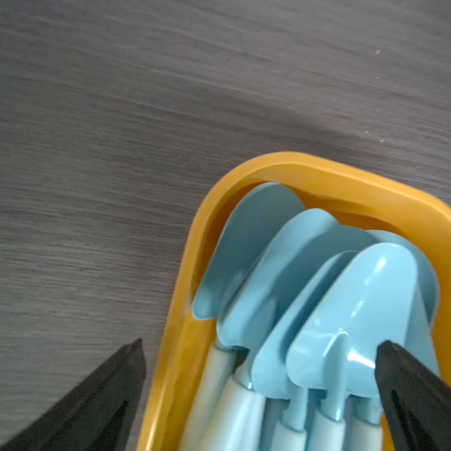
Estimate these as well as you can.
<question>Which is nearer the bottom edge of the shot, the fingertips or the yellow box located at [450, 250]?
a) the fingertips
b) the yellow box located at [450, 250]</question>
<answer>a</answer>
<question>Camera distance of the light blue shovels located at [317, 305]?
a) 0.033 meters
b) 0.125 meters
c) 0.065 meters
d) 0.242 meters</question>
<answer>b</answer>
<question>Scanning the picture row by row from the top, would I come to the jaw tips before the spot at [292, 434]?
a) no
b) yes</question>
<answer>b</answer>
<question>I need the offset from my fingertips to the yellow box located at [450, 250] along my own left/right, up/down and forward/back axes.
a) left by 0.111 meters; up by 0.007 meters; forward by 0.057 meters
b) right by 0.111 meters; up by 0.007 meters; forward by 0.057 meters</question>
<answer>b</answer>
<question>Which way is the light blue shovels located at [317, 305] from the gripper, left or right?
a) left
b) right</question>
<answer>b</answer>
